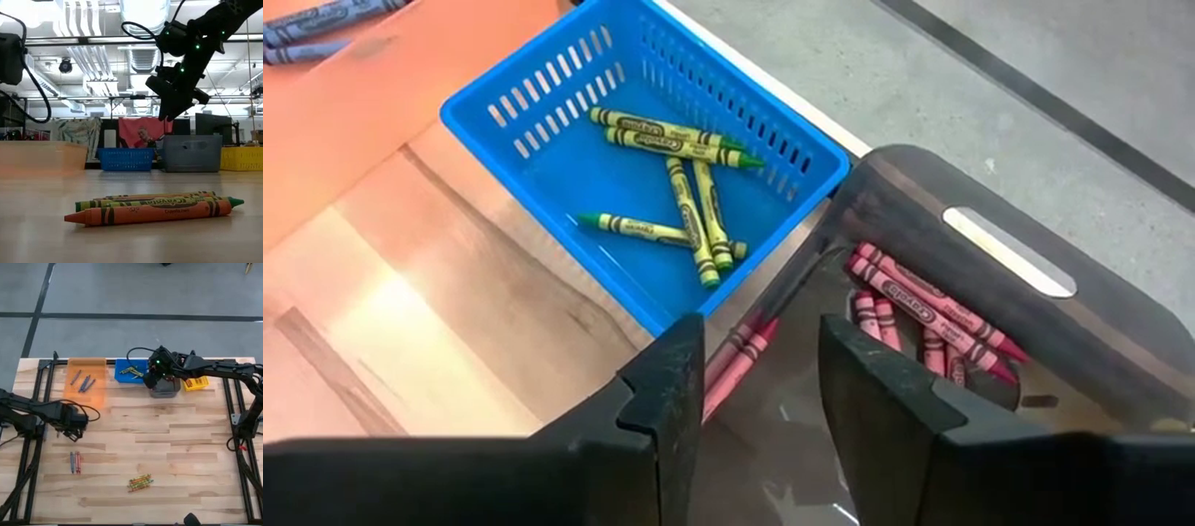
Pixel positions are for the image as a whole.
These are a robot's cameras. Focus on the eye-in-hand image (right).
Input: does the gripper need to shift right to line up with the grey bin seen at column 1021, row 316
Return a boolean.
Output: true
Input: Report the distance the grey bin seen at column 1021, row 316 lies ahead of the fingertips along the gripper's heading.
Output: Looks like 3.7 in.
